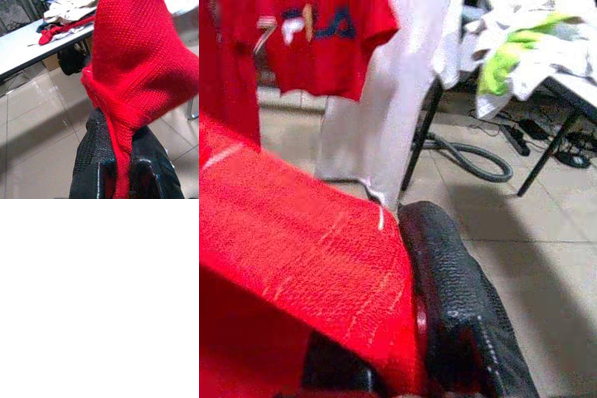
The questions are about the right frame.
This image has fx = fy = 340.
> Check whether the distance from the camera to the surface at 215,21 is below 200 cm. True or false?
true
> how far is it the surface at 351,247 to the surface at 431,243
(in centimetres)
1.7 cm
> Depth to the surface at 404,268, please. (in centimetres)
6.4 cm
> The surface at 493,92 or the surface at 351,247, which one's closer?
the surface at 351,247
